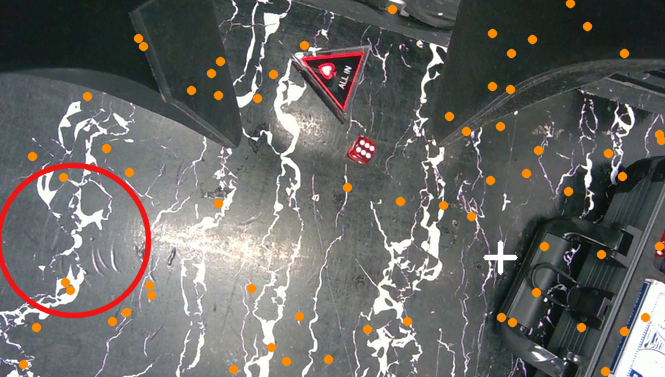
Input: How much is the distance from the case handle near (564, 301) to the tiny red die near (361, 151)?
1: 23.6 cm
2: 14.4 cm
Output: 1: 23.6 cm
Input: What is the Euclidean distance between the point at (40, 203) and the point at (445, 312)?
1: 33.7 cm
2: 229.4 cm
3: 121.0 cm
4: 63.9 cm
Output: 1: 33.7 cm
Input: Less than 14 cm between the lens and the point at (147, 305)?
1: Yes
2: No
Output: 2: No
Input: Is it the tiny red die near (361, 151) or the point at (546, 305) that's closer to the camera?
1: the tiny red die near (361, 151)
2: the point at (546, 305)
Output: 1: the tiny red die near (361, 151)
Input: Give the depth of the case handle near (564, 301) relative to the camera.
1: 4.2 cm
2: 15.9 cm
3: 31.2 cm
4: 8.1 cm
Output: 3: 31.2 cm
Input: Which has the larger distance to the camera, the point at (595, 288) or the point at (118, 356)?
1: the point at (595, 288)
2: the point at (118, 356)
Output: 1: the point at (595, 288)
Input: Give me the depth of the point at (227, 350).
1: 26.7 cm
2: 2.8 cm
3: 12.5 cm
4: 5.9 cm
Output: 1: 26.7 cm
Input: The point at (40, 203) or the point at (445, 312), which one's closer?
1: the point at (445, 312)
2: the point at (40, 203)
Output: 2: the point at (40, 203)
